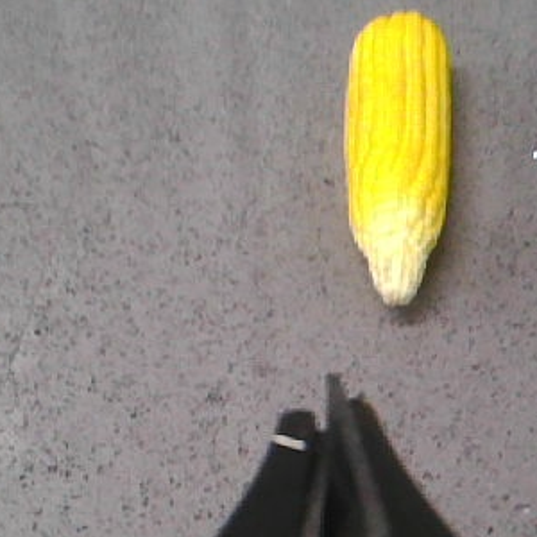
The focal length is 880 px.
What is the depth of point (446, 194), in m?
0.38
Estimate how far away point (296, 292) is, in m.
0.38
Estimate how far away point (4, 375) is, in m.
0.35
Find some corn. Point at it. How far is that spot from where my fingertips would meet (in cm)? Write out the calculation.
Where the fingertips would meet: pixel (337, 475), depth ≈ 11.7 cm
Corn: pixel (398, 110), depth ≈ 39.9 cm
Forward = object depth - fingertip depth = 39.9 - 11.7 = 28.2 cm
Right of the fingertips ≈ 3.5 cm
Down from the fingertips ≈ -8.8 cm
Total distance = sqrt(forward^2 + right^2 + down^2) = sqrt(28.2^2 + 3.5^2 + (-8.8)^2) = 29.7 cm
